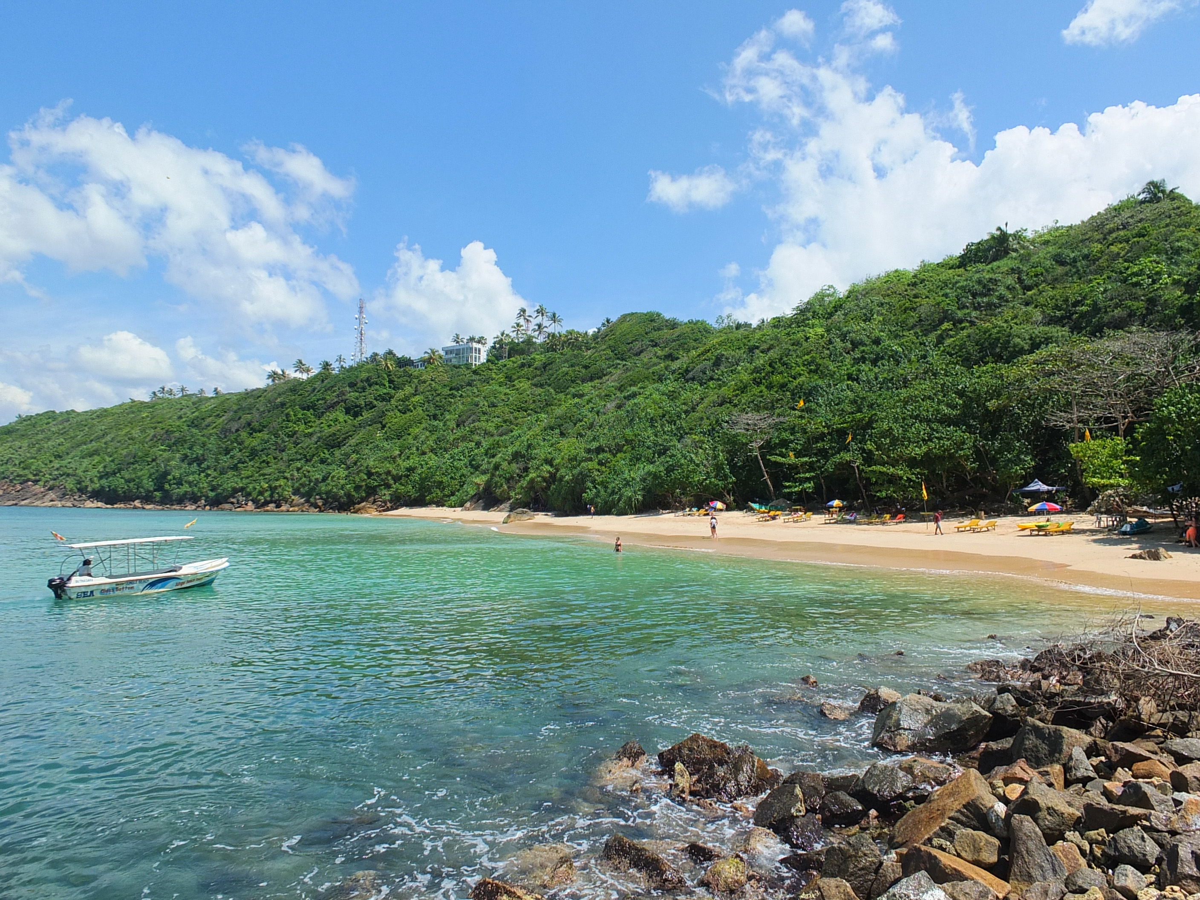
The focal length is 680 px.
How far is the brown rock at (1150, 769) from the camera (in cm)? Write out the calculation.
Endpoints: (1130, 768), (1170, 770)
Physical size ≈ 37.6 cm
Apparent size = √((1170 − 1130)² + (770 − 768)²) = 40 px
Distance = focal length × physical size ÷ apparent size = 680 × 37.6 ÷ 40 = 639.2 cm
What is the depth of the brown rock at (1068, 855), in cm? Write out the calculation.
Endpoints: (1057, 841), (1077, 870)
Physical size ≈ 25.5 cm
Apparent size = √((1077 − 1057)² + (870 − 841)²) = 35 px
Distance = focal length × physical size ÷ apparent size = 680 × 25.5 ÷ 35 = 495.4 cm
